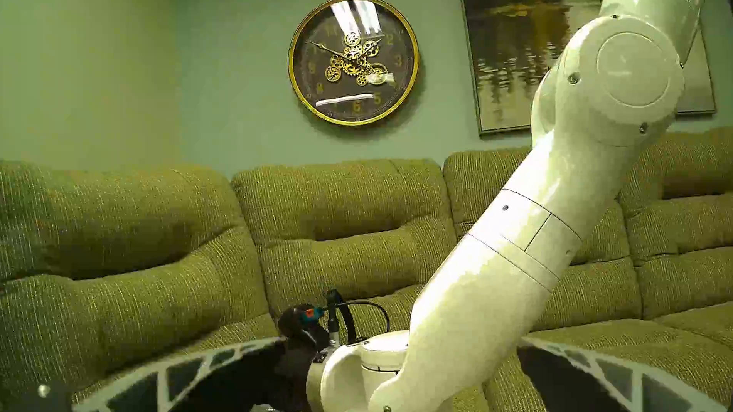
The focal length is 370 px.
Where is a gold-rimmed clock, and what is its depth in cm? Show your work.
Position in the image: (354, 59)
Edges: (288, 60), (418, 60)
Apparent size = 418 − 288 = 130 px
Physical size ≈ 59.5 cm
Distance = focal length × physical size ÷ apparent size = 370 × 59.5 ÷ 130 = 169.3 cm
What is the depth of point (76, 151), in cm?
112.5
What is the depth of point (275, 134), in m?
1.75
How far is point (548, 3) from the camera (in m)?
1.59
